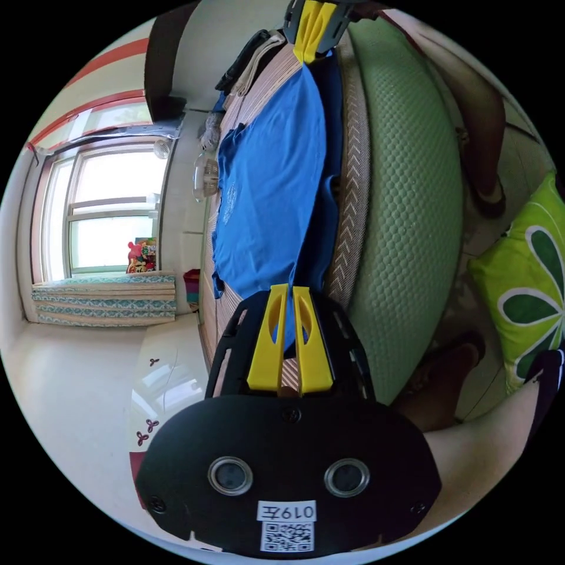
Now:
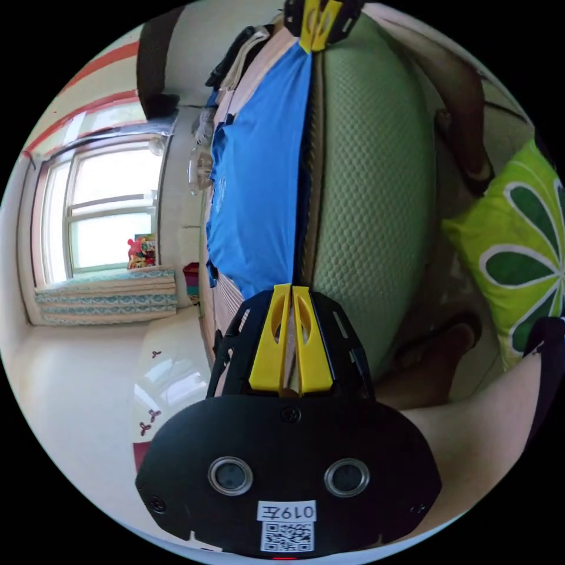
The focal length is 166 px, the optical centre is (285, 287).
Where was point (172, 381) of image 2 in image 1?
[170, 391]
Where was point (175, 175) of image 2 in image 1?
[179, 180]
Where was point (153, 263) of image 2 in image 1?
[153, 268]
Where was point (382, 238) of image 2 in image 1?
[417, 281]
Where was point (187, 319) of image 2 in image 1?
[186, 327]
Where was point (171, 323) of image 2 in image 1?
[170, 330]
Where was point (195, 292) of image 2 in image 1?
[194, 299]
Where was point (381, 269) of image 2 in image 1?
[413, 311]
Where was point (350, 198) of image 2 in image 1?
[392, 238]
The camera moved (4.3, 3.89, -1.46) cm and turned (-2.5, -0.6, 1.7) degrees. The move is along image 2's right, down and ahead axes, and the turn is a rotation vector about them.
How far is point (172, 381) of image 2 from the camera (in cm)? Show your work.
Match in image 1: (170, 391)
Lens distortion: too large to triangulate
Depth by eye ≈ 103.9 cm
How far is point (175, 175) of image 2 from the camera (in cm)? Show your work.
Match in image 1: (179, 180)
Lens distortion: too large to triangulate
Depth by eye ≈ 158.1 cm
